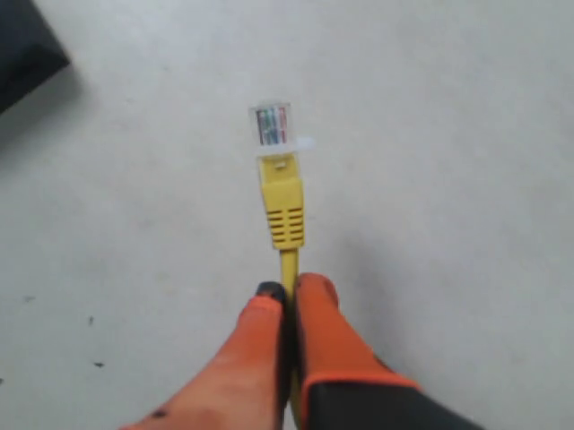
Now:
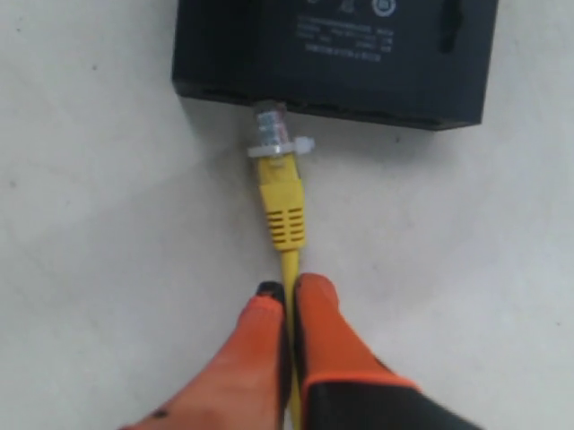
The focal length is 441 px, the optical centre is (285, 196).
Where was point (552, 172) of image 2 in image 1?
[265, 102]
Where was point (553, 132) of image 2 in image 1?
[257, 68]
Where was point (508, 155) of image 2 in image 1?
[220, 99]
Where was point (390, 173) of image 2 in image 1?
[124, 139]
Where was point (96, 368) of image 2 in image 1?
out of view
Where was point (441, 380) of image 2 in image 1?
[209, 294]
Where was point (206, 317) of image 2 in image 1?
[13, 276]
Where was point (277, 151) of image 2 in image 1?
moved
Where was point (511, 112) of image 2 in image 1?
[213, 63]
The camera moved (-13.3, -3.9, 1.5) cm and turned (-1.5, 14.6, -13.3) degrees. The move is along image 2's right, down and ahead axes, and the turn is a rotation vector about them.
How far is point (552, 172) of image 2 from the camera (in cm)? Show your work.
Same point in image 1: (265, 102)
Lens distortion: small
Corrected for the turn = (265, 102) rotated by (1.5, -14.6, 13.3) degrees = (174, 70)
Shift in x = 174 - 552 = -378 px
Pixels from centre = 174 - 285 = -111 px
Depth = (focal length × move right - pixels from centre × move ahead) / shift = (441 × (-13.3) - (-111) × 1.5) / (-378) = (-5865.3 - (-166.5)) / (-378) = -5698.8 / (-378) = 15.1 cm
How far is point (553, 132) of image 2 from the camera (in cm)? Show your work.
Same point in image 1: (257, 68)
Lens distortion: small
Corrected for the turn = (257, 68) rotated by (1.5, -14.6, 13.3) degrees = (174, 33)
Shift in x = 174 - 553 = -379 px
Pixels from centre = 174 - 285 = -111 px
Depth = (focal length × move right - pixels from centre × move ahead) / shift = (441 × (-13.3) - (-111) × 1.5) / (-379) = (-5865.3 - (-166.5)) / (-379) = -5698.8 / (-379) = 15.0 cm
